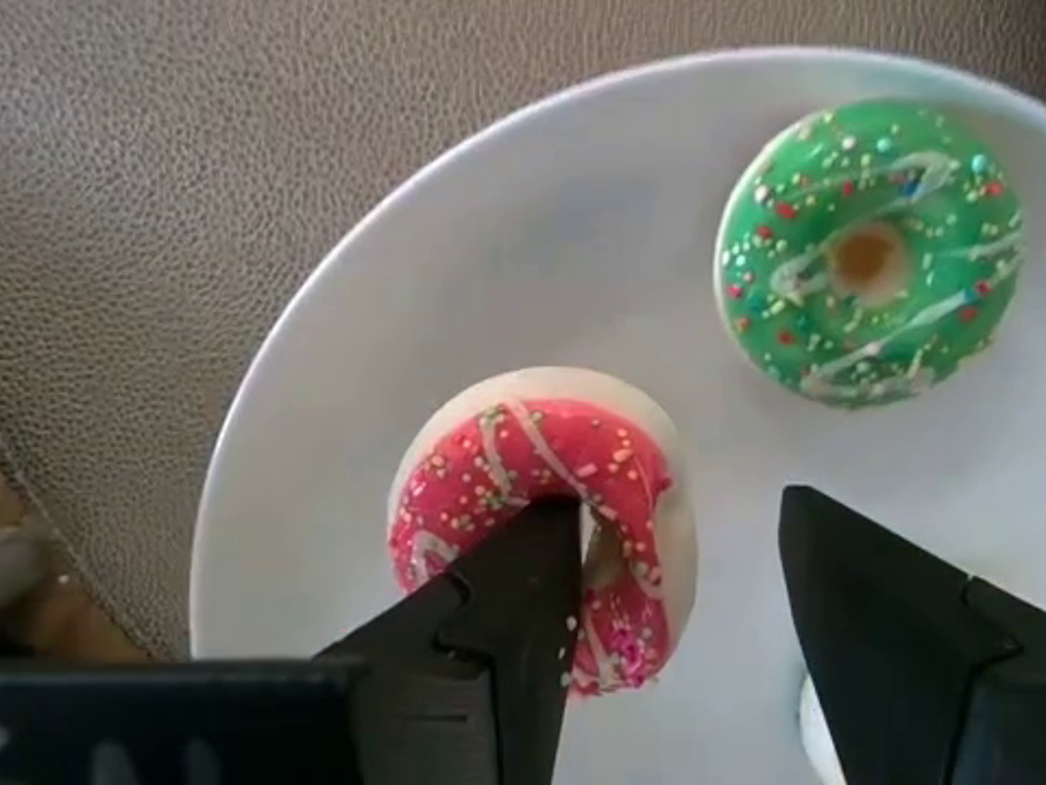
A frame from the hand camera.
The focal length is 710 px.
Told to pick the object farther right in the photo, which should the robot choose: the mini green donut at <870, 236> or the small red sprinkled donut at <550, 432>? the mini green donut
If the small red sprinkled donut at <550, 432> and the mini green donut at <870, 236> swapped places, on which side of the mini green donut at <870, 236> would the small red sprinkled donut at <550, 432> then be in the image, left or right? right
